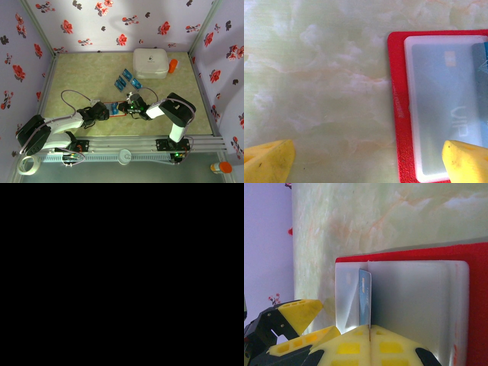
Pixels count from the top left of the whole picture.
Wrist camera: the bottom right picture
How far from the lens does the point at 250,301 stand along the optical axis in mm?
530

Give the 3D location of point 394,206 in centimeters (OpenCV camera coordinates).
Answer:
(1.9, -4.7, 10.3)

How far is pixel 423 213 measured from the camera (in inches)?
3.29

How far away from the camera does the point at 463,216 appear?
0.07 metres

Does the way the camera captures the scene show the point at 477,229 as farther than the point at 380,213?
No

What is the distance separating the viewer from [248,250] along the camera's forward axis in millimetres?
508

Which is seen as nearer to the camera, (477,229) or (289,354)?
(477,229)

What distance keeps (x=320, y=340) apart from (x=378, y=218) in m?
0.12

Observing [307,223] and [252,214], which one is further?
[252,214]

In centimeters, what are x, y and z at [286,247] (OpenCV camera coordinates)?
(-31.3, -10.3, 57.0)

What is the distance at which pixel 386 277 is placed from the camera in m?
0.11

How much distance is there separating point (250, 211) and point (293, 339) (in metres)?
0.56

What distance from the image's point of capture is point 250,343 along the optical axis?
161 millimetres

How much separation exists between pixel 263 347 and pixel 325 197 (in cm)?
21.1

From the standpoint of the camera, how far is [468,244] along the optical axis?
6.5 cm

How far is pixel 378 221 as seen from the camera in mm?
117

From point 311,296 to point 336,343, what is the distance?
262 millimetres
